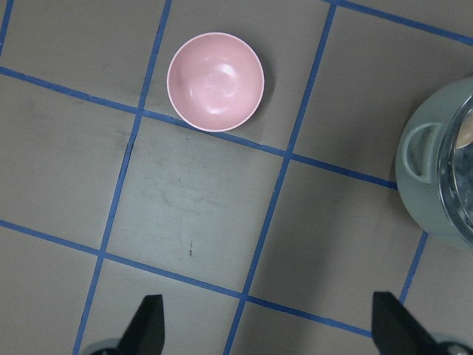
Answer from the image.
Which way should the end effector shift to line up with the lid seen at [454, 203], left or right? right
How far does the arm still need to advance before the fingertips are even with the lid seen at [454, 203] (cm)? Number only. 24.1
